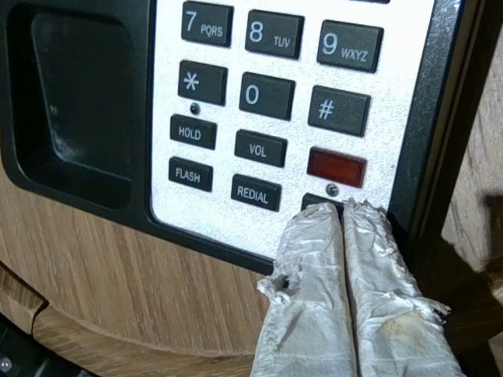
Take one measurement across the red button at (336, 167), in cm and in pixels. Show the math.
Real size: about 1.5 cm
Endpoints: (309, 160), (364, 174)
Size in pixels = sqrt((364 - 309)^2 + (174 - 160)^2) = 57 px
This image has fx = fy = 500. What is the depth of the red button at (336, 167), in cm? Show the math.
Depth = focal length * real size / size in pixels = 500 * 1.5 / 57 = 13.2 cm
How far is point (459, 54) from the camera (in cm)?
11.4
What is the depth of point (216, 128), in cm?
14.1
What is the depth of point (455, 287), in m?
0.157
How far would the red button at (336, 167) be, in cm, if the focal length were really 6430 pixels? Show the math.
Depth = focal length * real size / size in pixels = 6430 * 1.5 / 57 = 169.2 cm
